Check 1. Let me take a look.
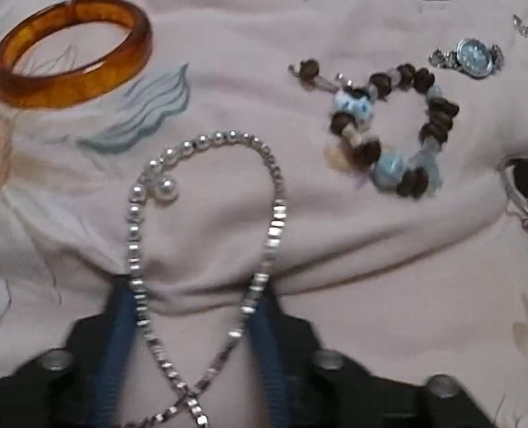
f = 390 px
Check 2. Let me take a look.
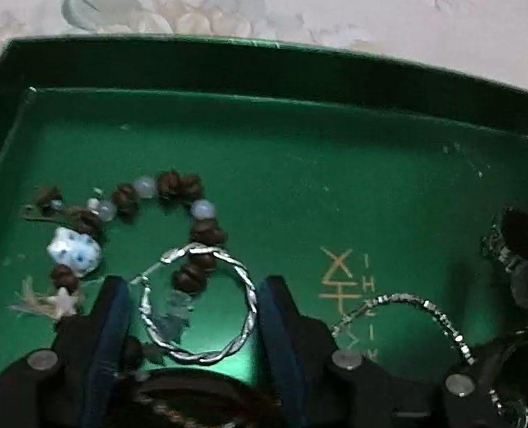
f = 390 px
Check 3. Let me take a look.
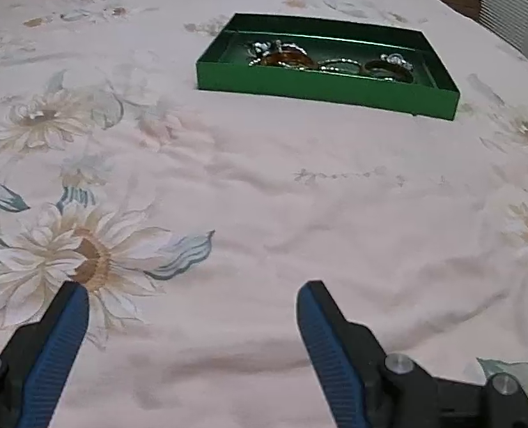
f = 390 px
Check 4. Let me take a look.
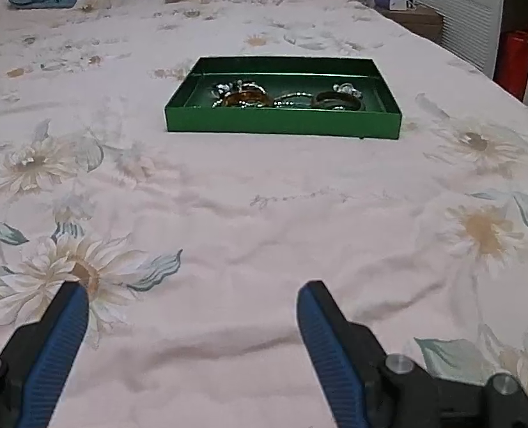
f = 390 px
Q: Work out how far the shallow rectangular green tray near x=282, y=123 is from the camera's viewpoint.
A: 18.6 inches or so.
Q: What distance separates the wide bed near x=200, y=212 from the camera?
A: 14.2 inches from the camera.
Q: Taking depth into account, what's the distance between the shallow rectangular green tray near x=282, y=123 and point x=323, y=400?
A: 13.1 inches or so.
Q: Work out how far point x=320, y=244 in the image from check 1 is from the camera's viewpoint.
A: That's 4.5 inches.
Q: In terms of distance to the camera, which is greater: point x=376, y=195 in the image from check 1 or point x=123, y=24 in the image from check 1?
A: Point x=123, y=24 in the image from check 1 lies farther out.
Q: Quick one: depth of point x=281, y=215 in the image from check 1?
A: Estimated at 4.6 inches.
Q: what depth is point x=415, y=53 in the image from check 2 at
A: Approximately 8.8 inches.
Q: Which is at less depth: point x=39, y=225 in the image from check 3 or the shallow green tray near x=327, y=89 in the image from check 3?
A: Pretty sure it's point x=39, y=225 in the image from check 3.
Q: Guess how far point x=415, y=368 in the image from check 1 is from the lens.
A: The depth is 4.0 inches.
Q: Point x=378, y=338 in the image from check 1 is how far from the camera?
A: About 4.1 inches.
